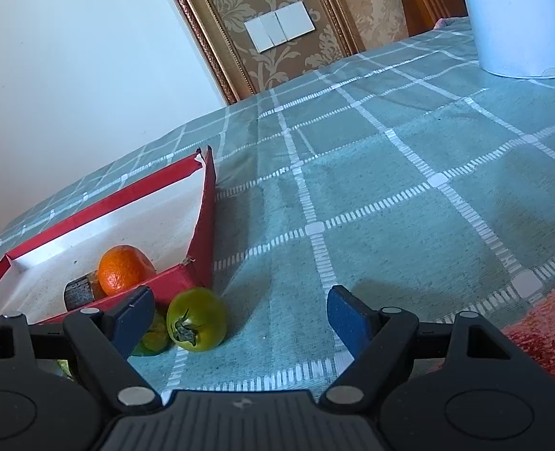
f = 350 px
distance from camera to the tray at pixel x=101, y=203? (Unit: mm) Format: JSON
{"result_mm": 363}
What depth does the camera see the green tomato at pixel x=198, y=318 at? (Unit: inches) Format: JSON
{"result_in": 6.5}
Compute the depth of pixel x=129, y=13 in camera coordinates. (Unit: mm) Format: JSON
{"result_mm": 747}
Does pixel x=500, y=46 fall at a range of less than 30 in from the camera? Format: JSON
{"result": true}
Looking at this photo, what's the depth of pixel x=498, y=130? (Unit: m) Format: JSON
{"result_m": 0.235}
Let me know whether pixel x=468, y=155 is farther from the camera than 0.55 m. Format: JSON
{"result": false}
